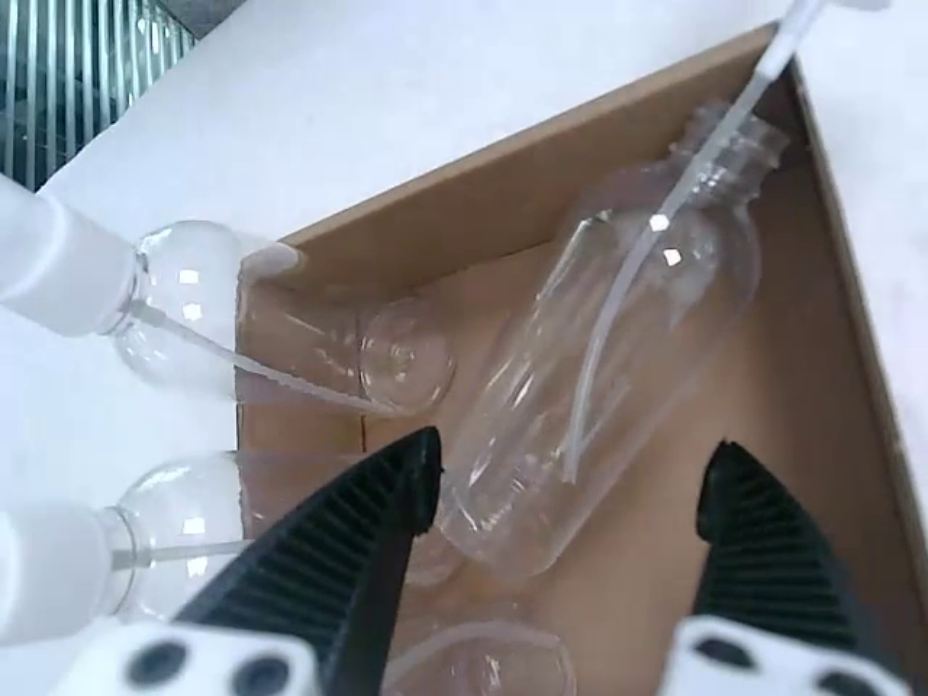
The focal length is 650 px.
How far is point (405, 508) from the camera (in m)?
0.119
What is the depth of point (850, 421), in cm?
15.6
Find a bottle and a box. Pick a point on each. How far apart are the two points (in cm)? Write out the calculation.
Bottle: pixel (200, 308), depth ≈ 14.7 cm
Box: pixel (790, 387), depth ≈ 16.3 cm
Difference across the image ≈ 14.1 cm
Depth difference = 16.3 − 14.7 = 1.6 cm
Total distance = √(difference across the image² + depth difference²) = √(14.1² + 1.6²) = 14.2 cm
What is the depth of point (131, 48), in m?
0.953
